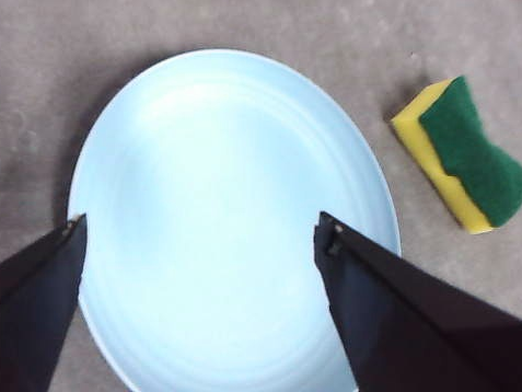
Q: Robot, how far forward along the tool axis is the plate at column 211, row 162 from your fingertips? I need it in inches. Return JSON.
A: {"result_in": 6.0}
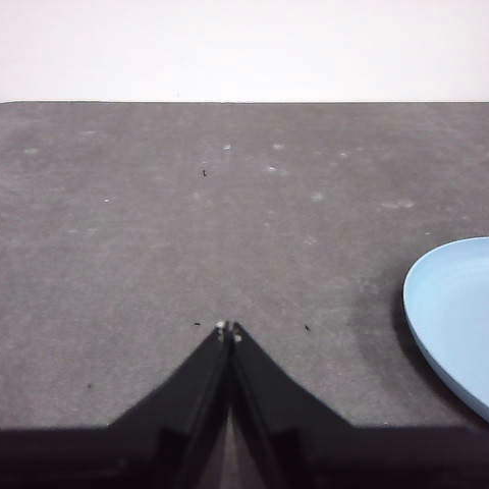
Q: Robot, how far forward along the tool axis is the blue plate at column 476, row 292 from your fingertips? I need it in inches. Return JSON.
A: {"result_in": 7.2}
